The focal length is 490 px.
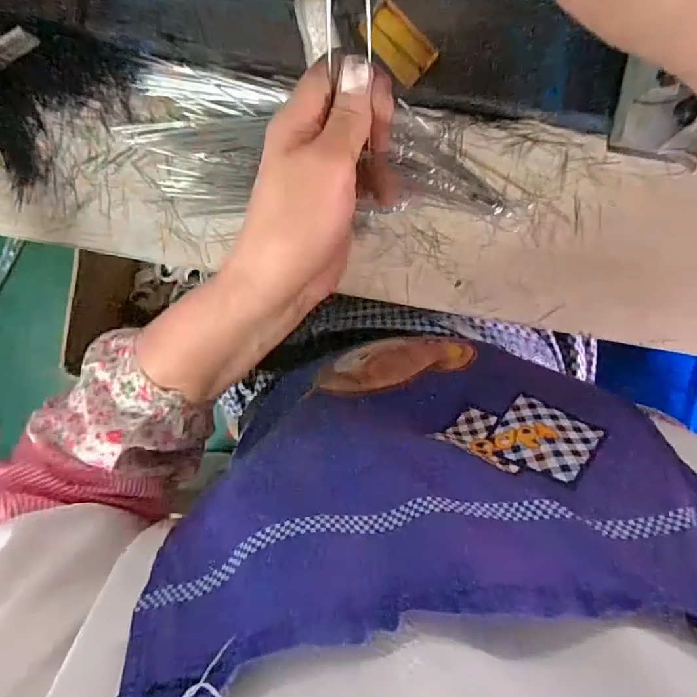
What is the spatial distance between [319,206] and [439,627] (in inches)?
6.36

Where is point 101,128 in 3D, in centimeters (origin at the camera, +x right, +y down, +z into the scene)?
(-19.8, -17.8, 36.8)

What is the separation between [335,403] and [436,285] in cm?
16.5

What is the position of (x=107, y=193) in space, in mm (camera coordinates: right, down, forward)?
(-197, -129, 382)

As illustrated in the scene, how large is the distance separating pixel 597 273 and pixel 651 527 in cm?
25.8

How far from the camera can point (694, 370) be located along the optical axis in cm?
50.7

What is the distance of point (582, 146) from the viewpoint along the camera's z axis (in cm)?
37.6

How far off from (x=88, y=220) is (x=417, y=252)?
0.891 ft

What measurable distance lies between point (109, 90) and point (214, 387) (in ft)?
0.883

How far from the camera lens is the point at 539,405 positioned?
0.857 feet

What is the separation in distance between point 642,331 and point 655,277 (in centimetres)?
4.6

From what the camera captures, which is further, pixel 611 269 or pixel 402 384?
pixel 611 269

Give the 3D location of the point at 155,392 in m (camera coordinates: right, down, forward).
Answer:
(-0.100, 0.021, 0.253)

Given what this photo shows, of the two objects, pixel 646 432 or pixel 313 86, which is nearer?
pixel 313 86

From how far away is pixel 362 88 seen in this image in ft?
0.693

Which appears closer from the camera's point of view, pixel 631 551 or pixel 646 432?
pixel 631 551

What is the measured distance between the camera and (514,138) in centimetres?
37.5

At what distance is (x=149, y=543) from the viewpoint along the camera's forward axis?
0.245 metres

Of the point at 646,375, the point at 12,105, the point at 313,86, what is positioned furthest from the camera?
the point at 646,375

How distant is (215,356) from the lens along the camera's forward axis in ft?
0.813

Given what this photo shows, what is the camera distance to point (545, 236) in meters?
0.391

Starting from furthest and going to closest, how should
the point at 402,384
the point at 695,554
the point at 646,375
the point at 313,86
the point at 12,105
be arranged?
the point at 646,375, the point at 12,105, the point at 402,384, the point at 313,86, the point at 695,554

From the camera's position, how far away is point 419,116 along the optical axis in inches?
14.36
